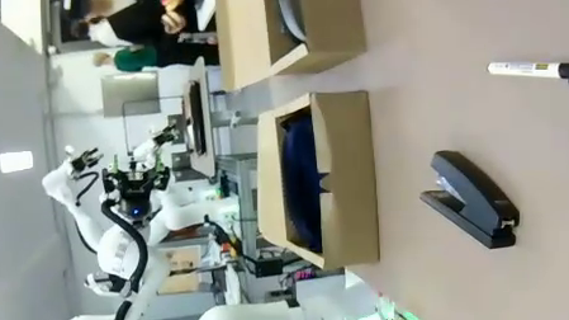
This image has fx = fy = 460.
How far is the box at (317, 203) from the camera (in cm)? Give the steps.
Actual size ≈ 24.1 cm
Endpoints: (313, 94), (320, 266)
Size in the image = √((320 - 313)² + (266 - 94)²) = 172 px
Distance from the camera = focal length × actual size / size in the image = 460 × 24.1 / 172 = 64.5 cm
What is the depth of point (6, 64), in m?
3.870
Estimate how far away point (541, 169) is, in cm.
31.1
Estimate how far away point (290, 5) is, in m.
0.604
